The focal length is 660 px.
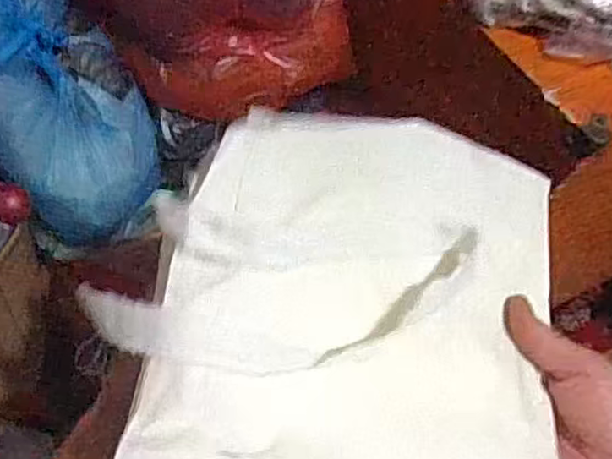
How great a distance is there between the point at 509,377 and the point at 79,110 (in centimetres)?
48.0

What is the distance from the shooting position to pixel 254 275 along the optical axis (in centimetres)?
33.4

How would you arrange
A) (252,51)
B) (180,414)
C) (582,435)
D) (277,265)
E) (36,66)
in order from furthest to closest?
(252,51) > (36,66) > (582,435) > (277,265) > (180,414)

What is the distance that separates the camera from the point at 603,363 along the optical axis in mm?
379

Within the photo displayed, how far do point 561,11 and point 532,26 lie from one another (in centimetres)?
2.4

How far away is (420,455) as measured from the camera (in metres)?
0.333

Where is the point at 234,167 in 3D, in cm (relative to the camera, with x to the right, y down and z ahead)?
(-3.9, -3.3, 35.3)

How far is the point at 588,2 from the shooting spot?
580mm

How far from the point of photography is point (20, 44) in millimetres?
626

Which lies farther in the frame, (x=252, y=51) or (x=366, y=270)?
(x=252, y=51)

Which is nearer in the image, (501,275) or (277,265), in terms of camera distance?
(277,265)

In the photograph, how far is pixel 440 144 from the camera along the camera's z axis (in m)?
0.404

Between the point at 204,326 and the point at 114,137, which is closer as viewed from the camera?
the point at 204,326

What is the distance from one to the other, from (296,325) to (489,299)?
0.123 meters

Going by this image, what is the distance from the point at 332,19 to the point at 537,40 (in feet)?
0.714

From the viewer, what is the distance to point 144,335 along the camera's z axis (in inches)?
12.06

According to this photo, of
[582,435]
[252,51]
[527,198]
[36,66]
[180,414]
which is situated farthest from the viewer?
[252,51]

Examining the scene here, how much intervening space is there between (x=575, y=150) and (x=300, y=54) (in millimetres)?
291

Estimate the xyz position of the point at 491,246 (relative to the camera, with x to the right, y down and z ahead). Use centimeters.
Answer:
(10.5, 1.0, 39.7)

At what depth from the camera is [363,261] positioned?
36.4 cm

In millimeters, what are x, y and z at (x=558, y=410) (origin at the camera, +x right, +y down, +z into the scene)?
(137, 100, 383)

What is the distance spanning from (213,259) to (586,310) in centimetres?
101.4

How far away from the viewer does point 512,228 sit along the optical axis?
1.331ft
